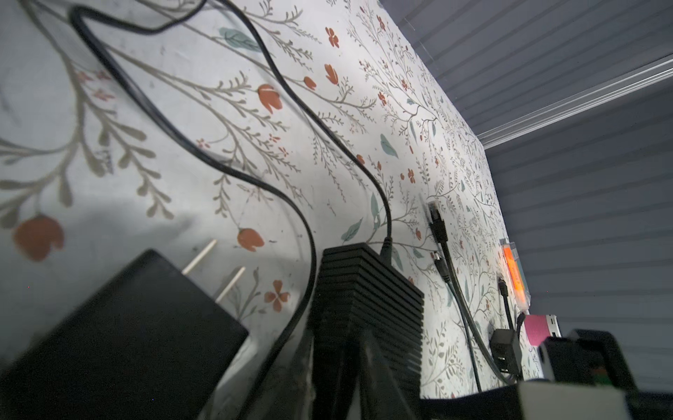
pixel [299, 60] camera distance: 157 millimeters.
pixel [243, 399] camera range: 85 millimeters.
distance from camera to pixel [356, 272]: 107 millimeters.
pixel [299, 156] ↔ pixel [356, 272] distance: 70 millimeters.
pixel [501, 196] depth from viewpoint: 739 millimeters.
